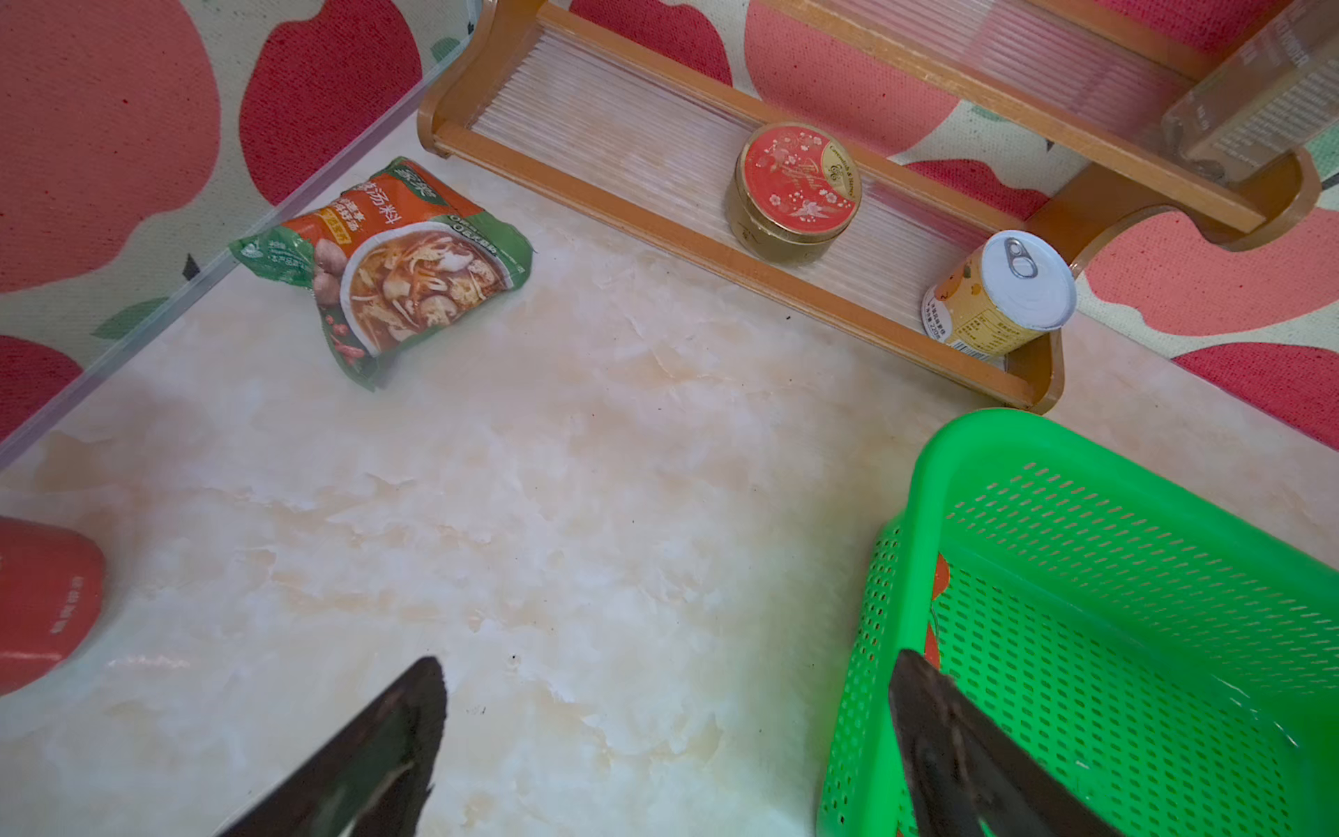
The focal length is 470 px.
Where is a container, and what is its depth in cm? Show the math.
Position in the image: (792, 196)
Endpoints: (736, 165), (848, 225)
Size in pixels = sqrt((848 - 736)^2 + (225 - 165)^2) = 127 px
Actual size ≈ 9.3 cm
Distance = focal length * actual size / size in pixels = 470 * 9.3 / 127 = 34.4 cm
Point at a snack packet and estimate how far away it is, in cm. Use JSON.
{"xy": [402, 257], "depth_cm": 29.3}
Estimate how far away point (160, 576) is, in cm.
22.6
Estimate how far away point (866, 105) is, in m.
0.41
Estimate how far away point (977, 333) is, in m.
0.34
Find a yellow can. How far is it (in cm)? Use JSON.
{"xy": [1011, 294], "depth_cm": 32.4}
